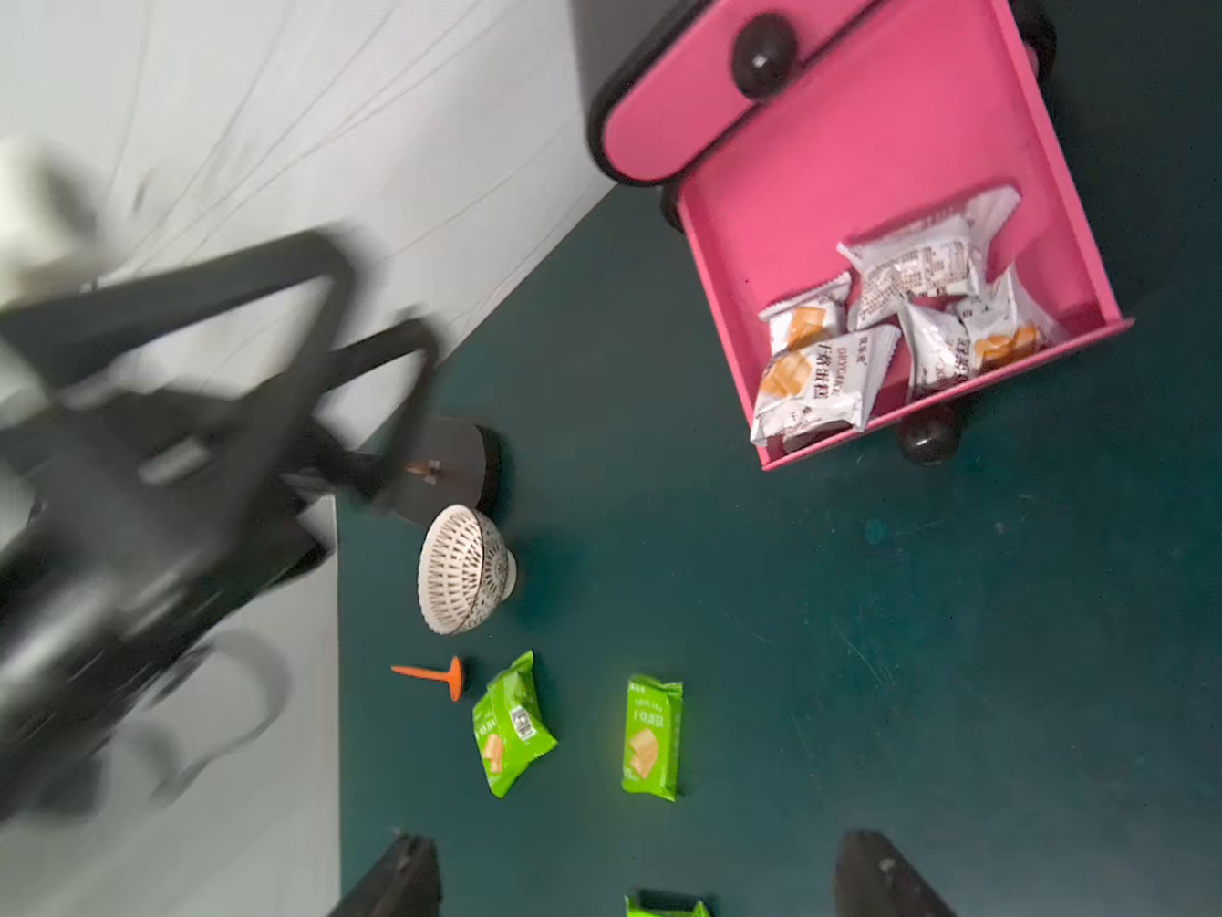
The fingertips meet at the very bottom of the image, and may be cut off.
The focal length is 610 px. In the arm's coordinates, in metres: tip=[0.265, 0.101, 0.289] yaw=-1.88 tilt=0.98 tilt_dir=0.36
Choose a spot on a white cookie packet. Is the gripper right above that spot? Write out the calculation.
White cookie packet: at (820, 386)
Spot straight below the gripper: (1014, 760)
Gap right in the picture ≈ -0.051 m
Gap up in the picture ≈ 0.174 m
Picture right, in the arm's axes = (cos(yaw), sin(yaw)) = (cos(-1.88), sin(-1.88)) = (-0.304, -0.953)
Picture up, in the arm's axes = (-sin(yaw), cos(yaw)) = (0.953, -0.304)
Move = gap right * picture right + gap up * picture up = -0.051 * (-0.304, -0.953) + 0.174 * (0.953, -0.304) = (0.181, -0.004) m
Goal = tip + move = (0.265, 0.101) + (0.181, -0.004) = (0.446, 0.097) m
Distance to move = sqrt(0.181^2 + (-0.004)^2) = 0.181 m
Lined up (within 0.02 m)? 0.181 >= 0.02, so no
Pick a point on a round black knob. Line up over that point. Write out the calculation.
Round black knob: at (765, 51)
Spot straight below the gripper: (1014, 760)
Gap right in the picture ≈ -0.029 m
Gap up in the picture ≈ 0.287 m
Picture right, in the arm's axes = (cos(yaw), sin(yaw)) = (cos(-1.88), sin(-1.88)) = (-0.304, -0.953)
Picture up, in the arm's axes = (-sin(yaw), cos(yaw)) = (0.953, -0.304)
Move = gap right * picture right + gap up * picture up = -0.029 * (-0.304, -0.953) + 0.287 * (0.953, -0.304) = (0.282, -0.060) m
Goal = tip + move = (0.265, 0.101) + (0.282, -0.060) = (0.547, 0.041) m
Distance to move = sqrt(0.282^2 + (-0.060)^2) = 0.288 m
Lined up already (within 0.02 m)? 0.288 >= 0.02, so no
